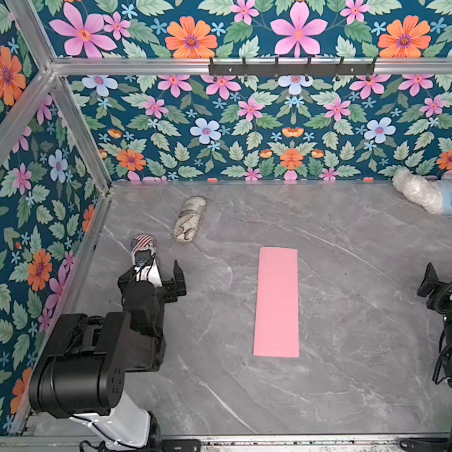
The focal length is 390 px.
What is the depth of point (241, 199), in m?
1.196
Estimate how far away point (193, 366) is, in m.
0.878
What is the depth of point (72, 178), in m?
1.099
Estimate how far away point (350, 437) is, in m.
0.780
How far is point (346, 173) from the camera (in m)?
1.242
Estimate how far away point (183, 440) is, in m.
0.772
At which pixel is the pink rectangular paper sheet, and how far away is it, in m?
(276, 330), 0.921 m
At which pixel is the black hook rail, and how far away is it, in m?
(309, 69), 0.936 m
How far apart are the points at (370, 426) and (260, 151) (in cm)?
77.3
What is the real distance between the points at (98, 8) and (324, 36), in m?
0.505
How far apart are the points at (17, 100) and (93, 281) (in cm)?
45.9
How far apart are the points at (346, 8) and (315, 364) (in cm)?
79.5
